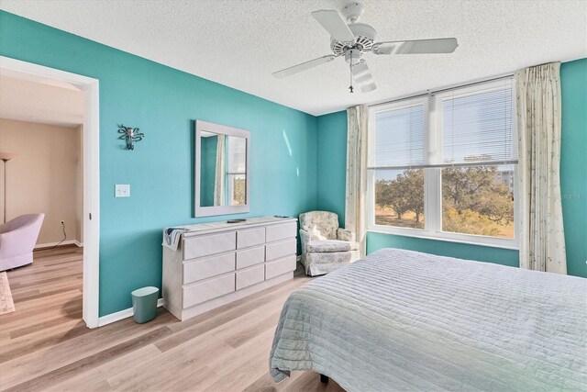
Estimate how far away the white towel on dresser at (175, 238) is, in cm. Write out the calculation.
Edges: (163, 230), (188, 230)
Physical size ≈ 25.0 cm
Apparent size = 188 - 163 = 25 px
Focal length ≈ 260 px
Distance from the camera = focal length · physical size / apparent size = 260 · 25.0 / 25 = 260.0 cm
